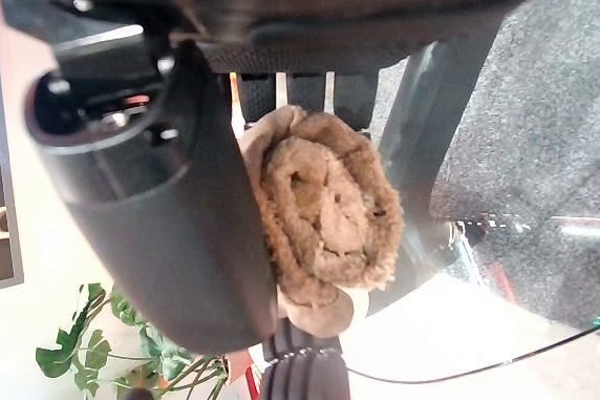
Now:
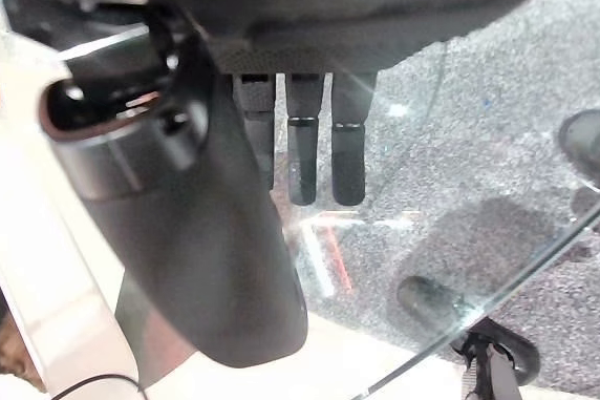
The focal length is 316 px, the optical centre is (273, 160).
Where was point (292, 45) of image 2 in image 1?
on the gripper
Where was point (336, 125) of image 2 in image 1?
moved
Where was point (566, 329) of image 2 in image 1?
out of view
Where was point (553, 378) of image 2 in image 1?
out of view
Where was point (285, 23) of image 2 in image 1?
on the gripper
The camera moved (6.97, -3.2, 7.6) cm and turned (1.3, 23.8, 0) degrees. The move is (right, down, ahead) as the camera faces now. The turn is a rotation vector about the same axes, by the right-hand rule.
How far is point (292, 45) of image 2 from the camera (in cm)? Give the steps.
In image 1: it moves with the camera, so can't triangulate
Depth ≈ 6.2 cm
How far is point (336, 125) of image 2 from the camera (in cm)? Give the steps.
In image 1: it moved, so can't triangulate
Depth ≈ 13.2 cm
